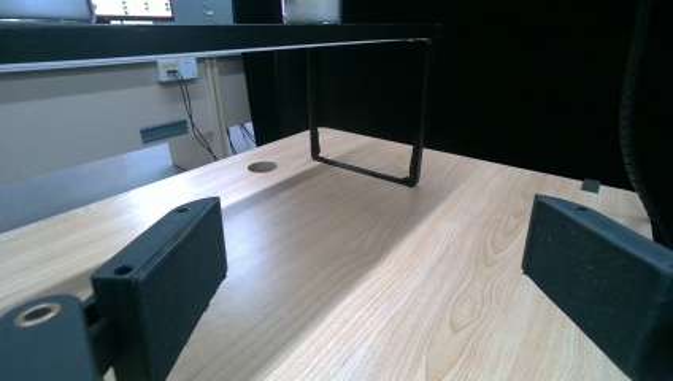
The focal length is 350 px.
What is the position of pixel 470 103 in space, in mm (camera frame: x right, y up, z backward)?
(455, 296, -1168)

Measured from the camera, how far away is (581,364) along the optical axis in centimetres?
27.8

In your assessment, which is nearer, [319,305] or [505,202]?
[319,305]

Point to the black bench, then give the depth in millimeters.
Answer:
(365, 107), 1551 millimeters

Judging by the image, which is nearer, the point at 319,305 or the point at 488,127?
the point at 319,305

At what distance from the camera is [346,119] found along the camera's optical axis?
1.660 metres

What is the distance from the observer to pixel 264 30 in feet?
0.838

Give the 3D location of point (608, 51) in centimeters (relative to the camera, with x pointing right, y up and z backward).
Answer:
(69.6, 35.7, -87.5)

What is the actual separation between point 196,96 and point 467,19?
129.5 centimetres

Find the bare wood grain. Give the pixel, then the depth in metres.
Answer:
(381,262), 0.403 metres

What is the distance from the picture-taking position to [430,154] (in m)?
0.743

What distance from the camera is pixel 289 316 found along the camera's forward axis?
0.327 metres

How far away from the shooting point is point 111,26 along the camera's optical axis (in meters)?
0.178

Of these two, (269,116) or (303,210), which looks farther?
(269,116)

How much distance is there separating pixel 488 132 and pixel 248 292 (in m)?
1.038

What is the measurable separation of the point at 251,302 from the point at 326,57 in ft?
4.967

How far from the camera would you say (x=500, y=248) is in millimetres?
428

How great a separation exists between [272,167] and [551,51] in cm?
85.4

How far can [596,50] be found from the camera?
89.1cm
